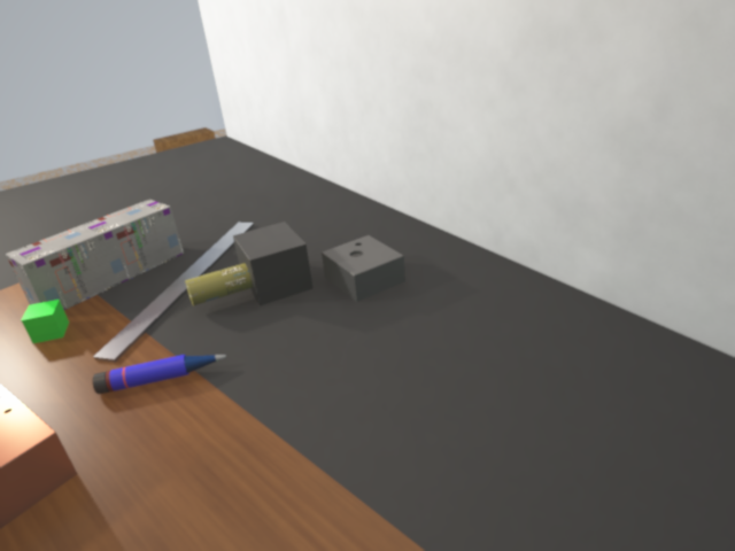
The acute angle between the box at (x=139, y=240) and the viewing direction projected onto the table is 42 deg.
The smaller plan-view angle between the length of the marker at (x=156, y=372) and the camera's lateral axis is 14 deg.
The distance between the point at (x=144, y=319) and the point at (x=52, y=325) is 8.0 cm.
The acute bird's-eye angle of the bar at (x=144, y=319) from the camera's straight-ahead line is 18 deg.
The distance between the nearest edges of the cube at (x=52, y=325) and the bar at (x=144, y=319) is 5.6 cm.
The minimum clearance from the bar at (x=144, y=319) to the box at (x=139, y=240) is 3.1 cm.
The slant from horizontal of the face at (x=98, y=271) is 90 deg.
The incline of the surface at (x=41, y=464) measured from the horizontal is 90 deg.
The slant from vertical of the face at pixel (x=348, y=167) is 0 deg.
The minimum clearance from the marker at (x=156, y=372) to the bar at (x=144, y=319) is 2.8 cm.
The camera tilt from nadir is 60 deg.
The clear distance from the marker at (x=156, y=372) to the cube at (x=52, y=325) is 10.1 cm.
